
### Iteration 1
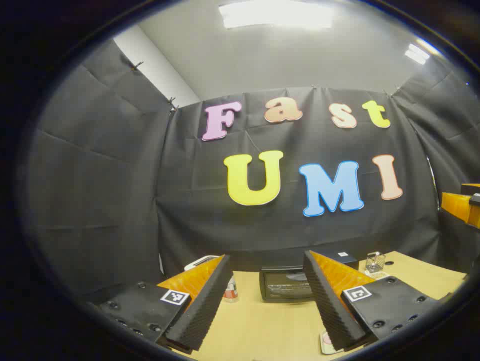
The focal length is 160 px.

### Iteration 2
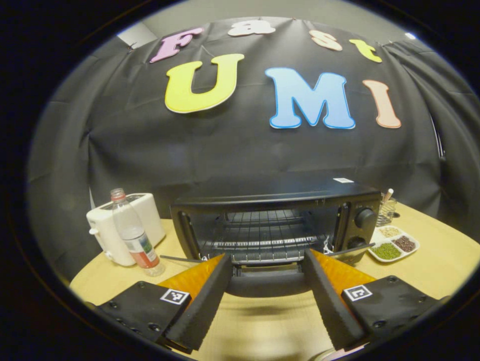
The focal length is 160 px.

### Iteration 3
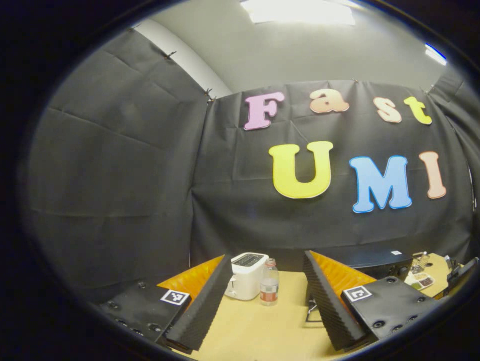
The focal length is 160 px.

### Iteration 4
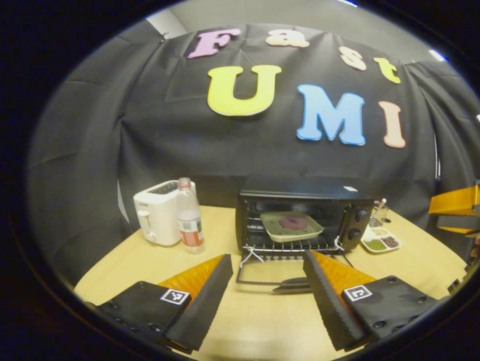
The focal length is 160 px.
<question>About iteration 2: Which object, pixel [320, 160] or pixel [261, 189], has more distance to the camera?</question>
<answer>Pixel [320, 160]</answer>
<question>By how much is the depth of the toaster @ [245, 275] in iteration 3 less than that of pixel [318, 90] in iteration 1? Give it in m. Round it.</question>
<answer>0.59 metres</answer>
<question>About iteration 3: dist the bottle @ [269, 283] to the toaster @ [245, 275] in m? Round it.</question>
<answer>0.08 metres</answer>
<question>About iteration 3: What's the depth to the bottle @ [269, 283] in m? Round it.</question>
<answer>0.41 metres</answer>
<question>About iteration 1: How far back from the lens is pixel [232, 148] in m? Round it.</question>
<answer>1.06 metres</answer>
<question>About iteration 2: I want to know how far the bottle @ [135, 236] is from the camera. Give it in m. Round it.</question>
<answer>0.26 metres</answer>
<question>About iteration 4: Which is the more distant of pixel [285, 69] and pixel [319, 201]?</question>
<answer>Pixel [285, 69]</answer>
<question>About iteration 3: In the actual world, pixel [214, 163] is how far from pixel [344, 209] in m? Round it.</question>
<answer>0.84 metres</answer>
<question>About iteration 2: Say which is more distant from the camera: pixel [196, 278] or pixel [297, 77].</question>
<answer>Pixel [297, 77]</answer>
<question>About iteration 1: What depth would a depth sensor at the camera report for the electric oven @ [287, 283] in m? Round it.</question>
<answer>0.44 metres</answer>
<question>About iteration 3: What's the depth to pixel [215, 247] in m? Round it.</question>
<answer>0.94 metres</answer>
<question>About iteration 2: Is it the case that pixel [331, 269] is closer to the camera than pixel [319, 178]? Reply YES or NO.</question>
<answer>YES</answer>
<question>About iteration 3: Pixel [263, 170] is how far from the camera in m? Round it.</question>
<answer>0.92 metres</answer>
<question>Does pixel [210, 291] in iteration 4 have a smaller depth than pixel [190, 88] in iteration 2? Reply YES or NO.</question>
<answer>YES</answer>
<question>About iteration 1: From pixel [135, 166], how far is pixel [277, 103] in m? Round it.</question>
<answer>1.15 metres</answer>
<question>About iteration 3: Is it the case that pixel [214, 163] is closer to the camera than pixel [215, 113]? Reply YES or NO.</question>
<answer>YES</answer>
